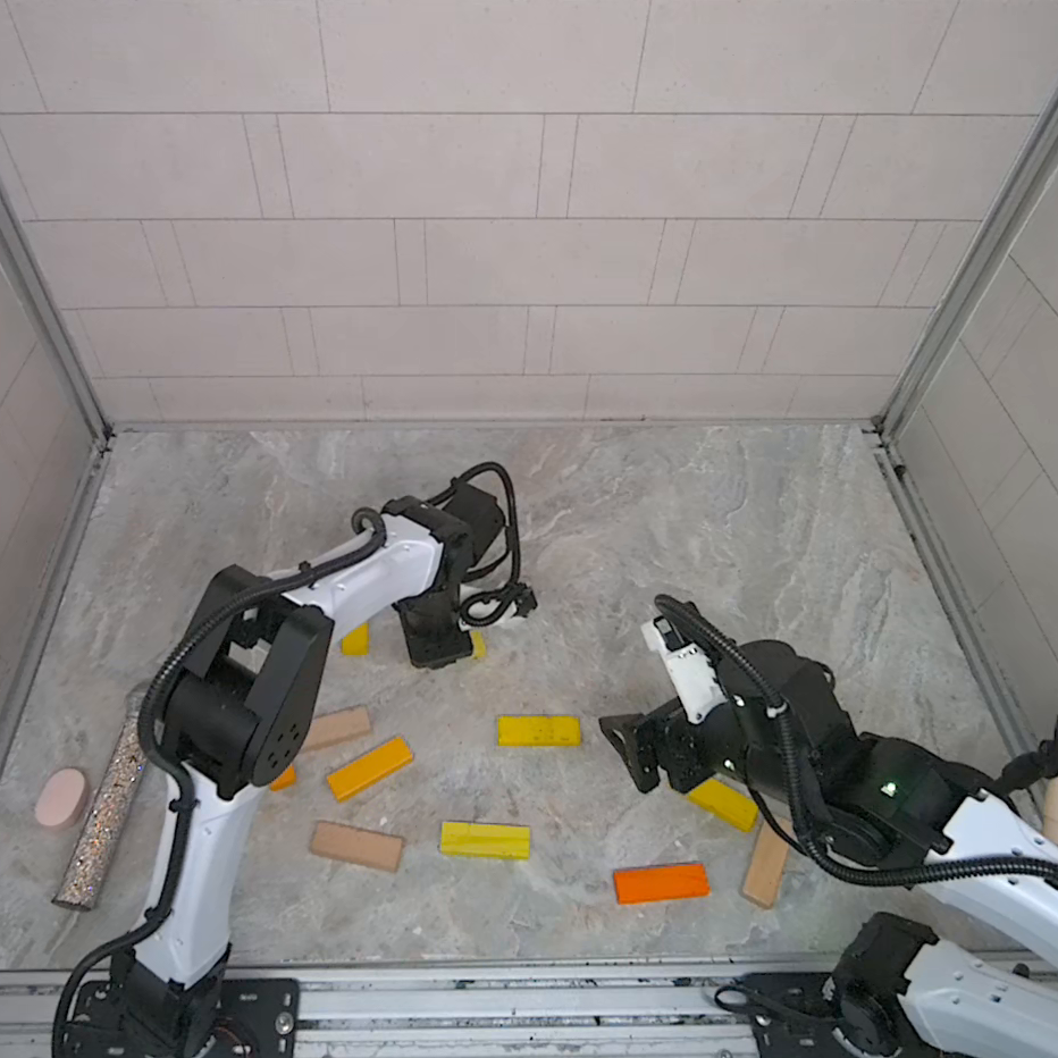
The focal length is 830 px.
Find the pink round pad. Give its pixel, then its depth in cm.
(60, 799), 85.9 cm
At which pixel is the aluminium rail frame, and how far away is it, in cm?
(359, 1025), 75.1 cm
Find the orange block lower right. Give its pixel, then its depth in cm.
(645, 882), 82.7 cm
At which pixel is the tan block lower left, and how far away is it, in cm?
(335, 841), 85.2 cm
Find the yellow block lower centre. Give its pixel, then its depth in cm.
(479, 841), 84.5 cm
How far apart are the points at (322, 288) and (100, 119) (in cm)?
30.9
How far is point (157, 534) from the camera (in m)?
1.10
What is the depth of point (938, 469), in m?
1.15
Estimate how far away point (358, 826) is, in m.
0.85
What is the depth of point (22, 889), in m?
0.81
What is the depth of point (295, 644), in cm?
54.8
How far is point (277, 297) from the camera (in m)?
1.10
